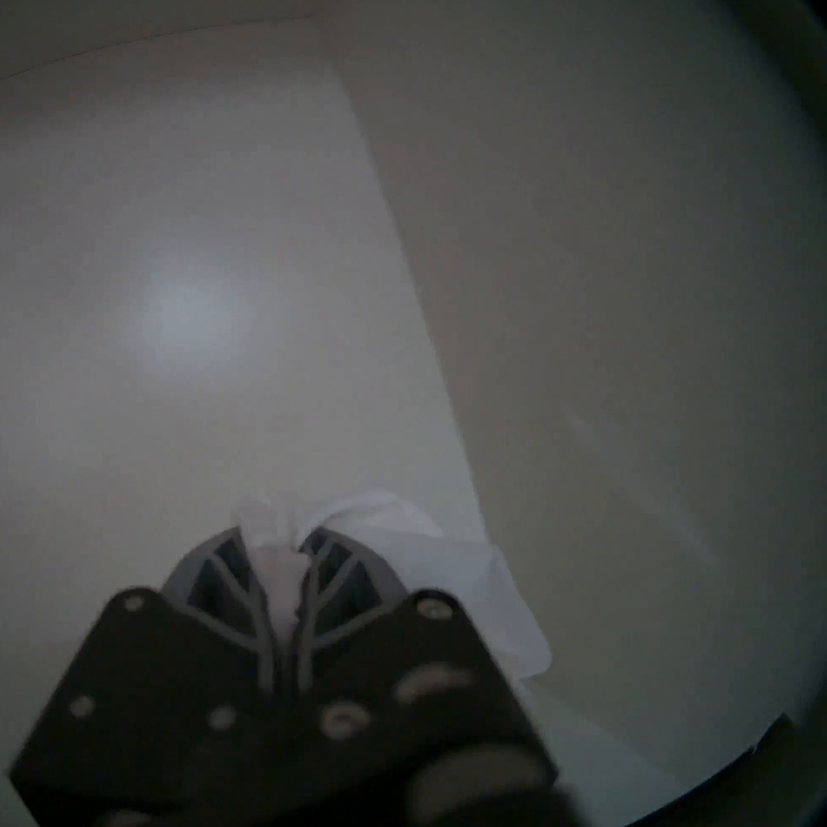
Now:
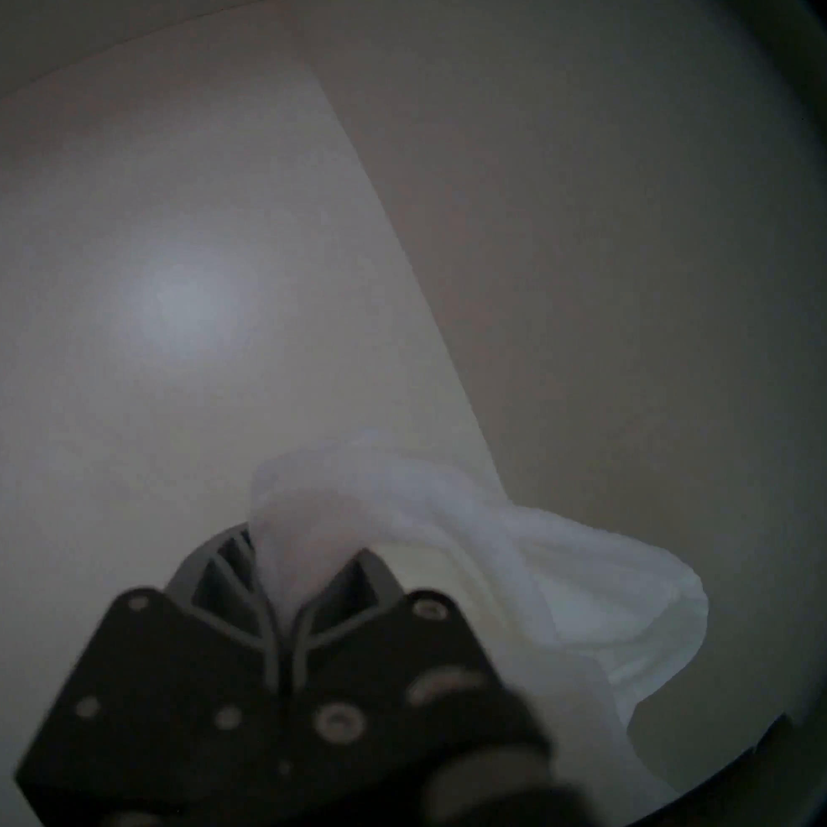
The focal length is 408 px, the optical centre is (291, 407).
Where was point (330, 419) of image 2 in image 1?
[343, 324]
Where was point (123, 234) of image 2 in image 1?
[203, 154]
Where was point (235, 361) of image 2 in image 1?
[275, 263]
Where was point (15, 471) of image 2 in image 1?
[79, 319]
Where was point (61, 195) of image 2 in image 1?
[161, 119]
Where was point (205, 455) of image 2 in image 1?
[238, 333]
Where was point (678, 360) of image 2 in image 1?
[609, 243]
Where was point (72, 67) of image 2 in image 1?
[183, 31]
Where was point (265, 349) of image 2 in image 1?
[300, 258]
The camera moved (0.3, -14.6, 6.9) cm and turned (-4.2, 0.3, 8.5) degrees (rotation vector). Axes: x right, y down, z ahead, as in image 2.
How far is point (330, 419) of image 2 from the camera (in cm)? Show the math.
In image 1: (343, 324)
Lens distortion: small
Without the rotation = (343, 324) rotated by (4.2, -0.3, -8.5) degrees = (326, 286)
Parallax in y = 286 - 419 = -133 px
Pixels from centre = 286 - 407 = -121 px
Depth = (focal length · move down - pixels from centre · move ahead) / parallax = (408 · (-14.6) - (-121) · 6.9) / (-133) = (-5956.8 - (-834.9)) / (-133) = -5121.9 / (-133) = 38.5 cm
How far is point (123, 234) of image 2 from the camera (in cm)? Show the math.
In image 1: (203, 154)
Lens distortion: too large to triangulate
Depth by eye ≈ 34.4 cm
